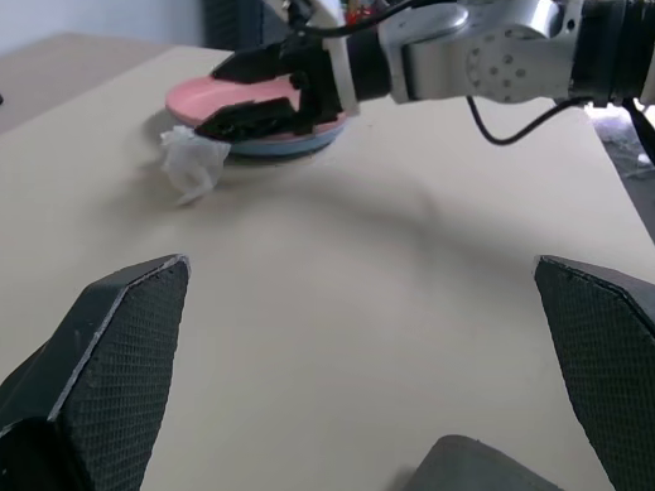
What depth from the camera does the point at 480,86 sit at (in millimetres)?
312

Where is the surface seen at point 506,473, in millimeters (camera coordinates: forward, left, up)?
(196, -70, -89)

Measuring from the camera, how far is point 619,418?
0.076 m

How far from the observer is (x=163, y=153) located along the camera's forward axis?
0.454m

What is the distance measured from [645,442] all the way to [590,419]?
1.4cm

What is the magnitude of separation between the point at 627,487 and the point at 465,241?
30.3cm

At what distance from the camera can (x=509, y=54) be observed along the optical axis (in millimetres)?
295

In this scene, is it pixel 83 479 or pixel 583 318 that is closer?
pixel 83 479

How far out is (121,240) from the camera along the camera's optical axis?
1.127 ft

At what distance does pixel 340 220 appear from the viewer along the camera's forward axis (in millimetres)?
382

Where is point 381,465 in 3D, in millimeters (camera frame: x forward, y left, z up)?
(221, -24, -97)

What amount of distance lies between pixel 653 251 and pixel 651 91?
14.3 centimetres

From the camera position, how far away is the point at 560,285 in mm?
96

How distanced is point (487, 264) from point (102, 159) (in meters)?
0.340

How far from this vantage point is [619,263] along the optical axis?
36.3 cm

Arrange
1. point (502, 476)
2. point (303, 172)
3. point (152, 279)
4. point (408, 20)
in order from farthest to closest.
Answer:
1. point (303, 172)
2. point (408, 20)
3. point (502, 476)
4. point (152, 279)

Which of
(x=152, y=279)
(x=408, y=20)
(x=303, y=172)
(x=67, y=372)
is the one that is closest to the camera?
(x=67, y=372)

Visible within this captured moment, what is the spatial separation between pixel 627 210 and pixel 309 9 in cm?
31.8

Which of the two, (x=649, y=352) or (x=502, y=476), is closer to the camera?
(x=649, y=352)

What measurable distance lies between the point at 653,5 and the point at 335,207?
24.0 centimetres

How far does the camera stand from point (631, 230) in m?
0.402

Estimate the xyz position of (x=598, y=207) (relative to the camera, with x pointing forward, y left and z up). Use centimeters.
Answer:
(42.8, -23.4, 3.3)

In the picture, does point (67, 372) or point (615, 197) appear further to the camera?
point (615, 197)
